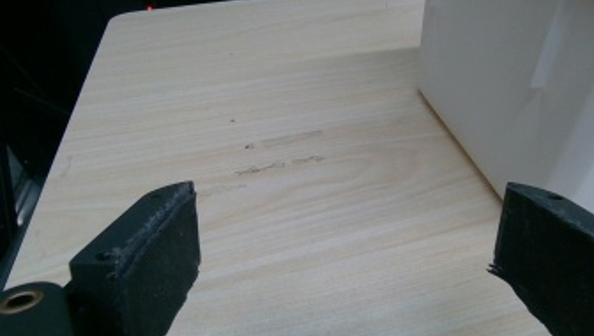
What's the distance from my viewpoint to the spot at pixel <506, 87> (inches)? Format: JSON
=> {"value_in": 6.9}
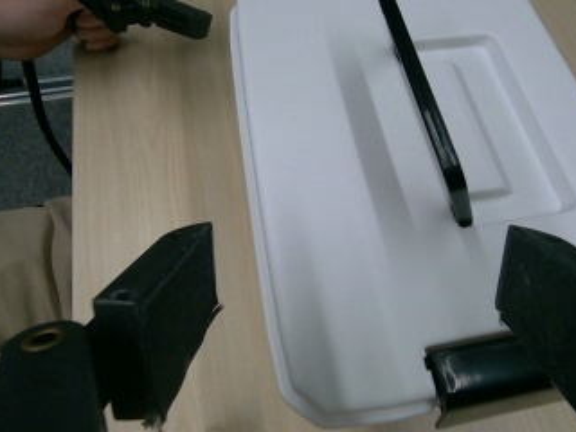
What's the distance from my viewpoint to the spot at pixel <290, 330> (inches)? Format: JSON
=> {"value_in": 5.7}
